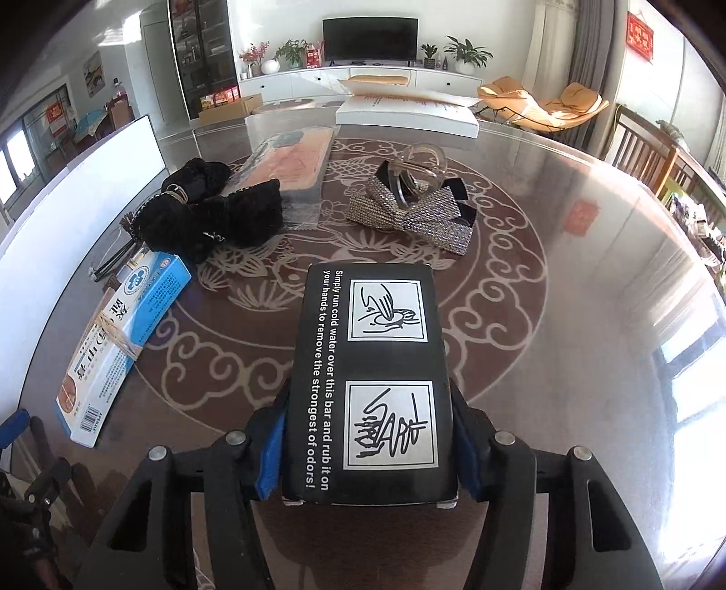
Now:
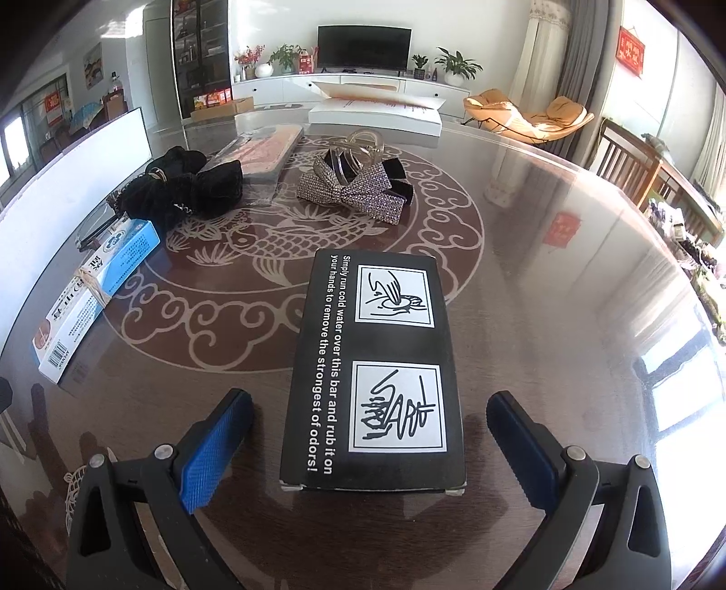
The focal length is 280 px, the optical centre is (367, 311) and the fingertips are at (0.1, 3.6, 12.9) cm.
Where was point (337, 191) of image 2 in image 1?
[399, 218]
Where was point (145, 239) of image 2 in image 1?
[174, 278]
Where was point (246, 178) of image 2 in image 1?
[284, 197]
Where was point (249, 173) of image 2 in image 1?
[286, 189]
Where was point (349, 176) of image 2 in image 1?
[409, 199]
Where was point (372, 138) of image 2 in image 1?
[433, 156]
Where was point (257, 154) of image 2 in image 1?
[291, 165]
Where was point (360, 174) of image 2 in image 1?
[424, 197]
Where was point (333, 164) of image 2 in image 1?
[391, 185]
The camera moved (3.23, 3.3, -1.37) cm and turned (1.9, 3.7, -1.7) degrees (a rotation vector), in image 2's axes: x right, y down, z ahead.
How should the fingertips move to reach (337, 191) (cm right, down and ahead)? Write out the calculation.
Same point in image 1: (399, 218)
Lens distortion: too large to triangulate
Depth by eye ≈ 18.6 cm
Right of the camera ≈ -2.1 cm
Down from the camera ≈ -8.6 cm
From the fingertips = (right, down, depth) - fingertips = (-2.1, -8.6, 18.6) - (0.1, 3.6, 12.9) = (-2.2, -12.2, 5.7) cm
Would the fingertips close on that exact spot? no
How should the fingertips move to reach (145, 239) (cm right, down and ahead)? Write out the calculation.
Same point in image 1: (174, 278)
Lens distortion: too large to triangulate
Depth by eye ≈ 15.5 cm
Right of the camera ≈ -16.6 cm
Down from the camera ≈ -5.4 cm
From the fingertips = (right, down, depth) - fingertips = (-16.6, -5.4, 15.5) - (0.1, 3.6, 12.9) = (-16.7, -9.0, 2.6) cm
Would the fingertips close on that exact spot? no
